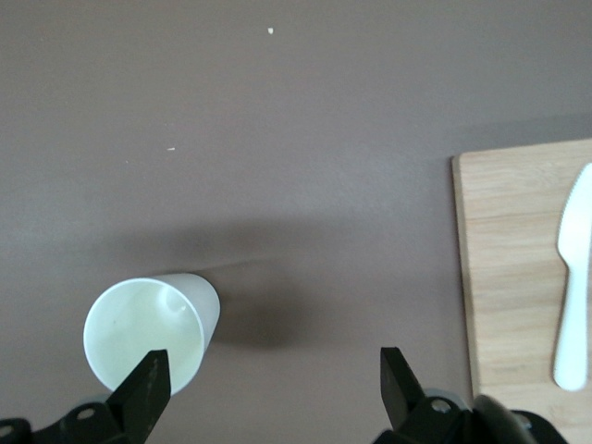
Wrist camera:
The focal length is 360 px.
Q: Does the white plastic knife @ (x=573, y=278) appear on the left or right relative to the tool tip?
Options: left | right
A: right
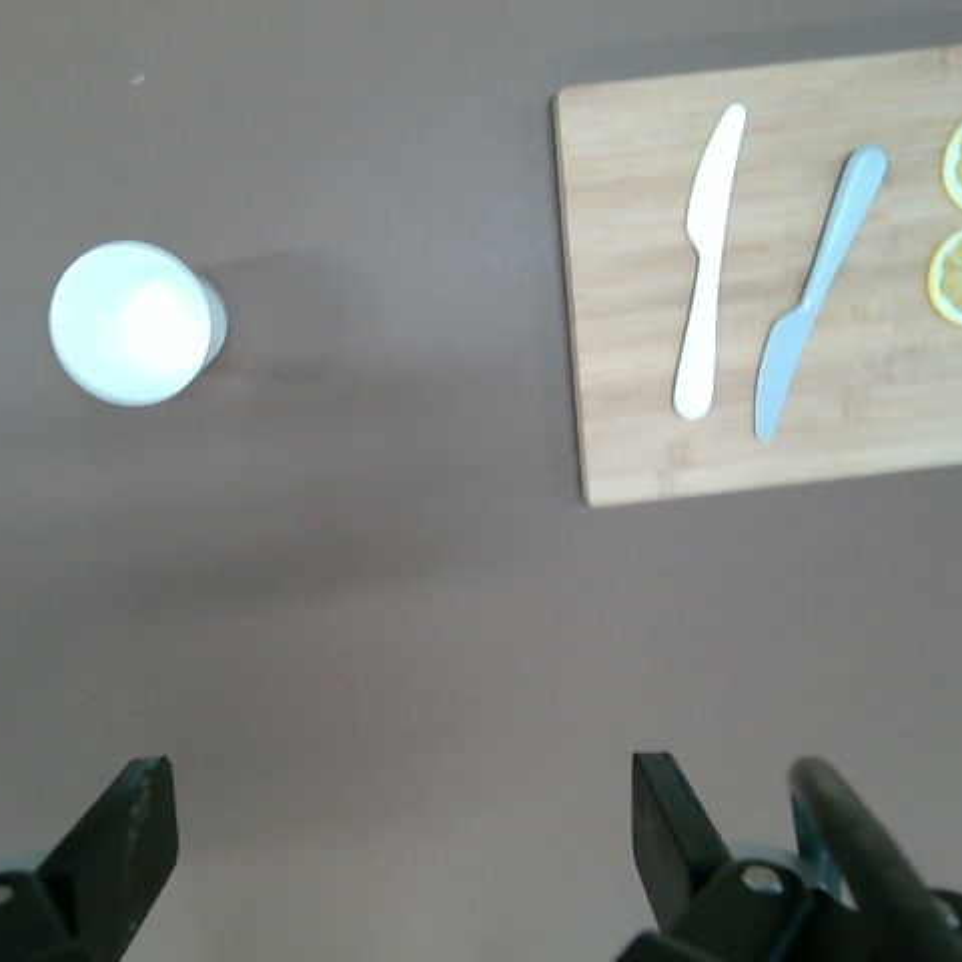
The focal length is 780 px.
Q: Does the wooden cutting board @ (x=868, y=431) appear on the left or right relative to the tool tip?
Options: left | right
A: right
